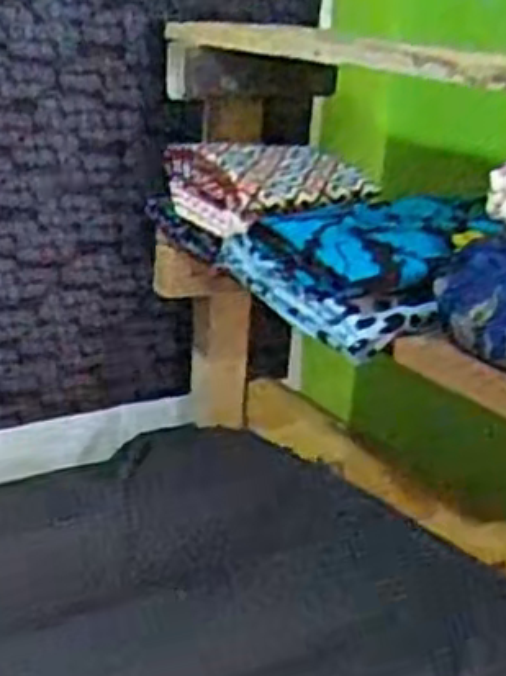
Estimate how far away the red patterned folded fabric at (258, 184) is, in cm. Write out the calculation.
Opposite edges: (169, 190), (378, 190)
Physical size ≈ 22.0 cm
Apparent size = 378 - 169 = 209 px
Focal length ≈ 1000 px
Depth = focal length · physical size / apparent size = 1000 · 22.0 / 209 = 105.3 cm
